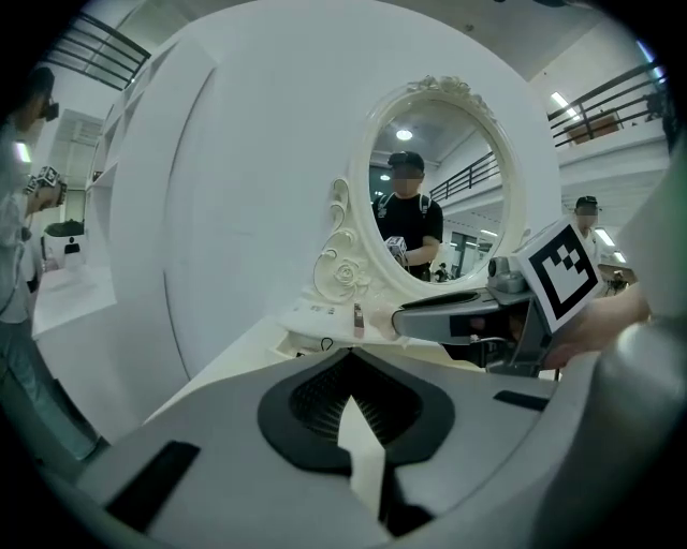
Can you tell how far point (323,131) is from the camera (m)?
About 0.369 meters.
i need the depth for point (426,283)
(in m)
About 0.404 meters.
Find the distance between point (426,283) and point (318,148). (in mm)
About 474 millimeters.
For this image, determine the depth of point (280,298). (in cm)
About 46.3 centimeters.
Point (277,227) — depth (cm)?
About 42.9 centimeters.
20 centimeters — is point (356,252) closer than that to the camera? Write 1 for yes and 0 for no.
0
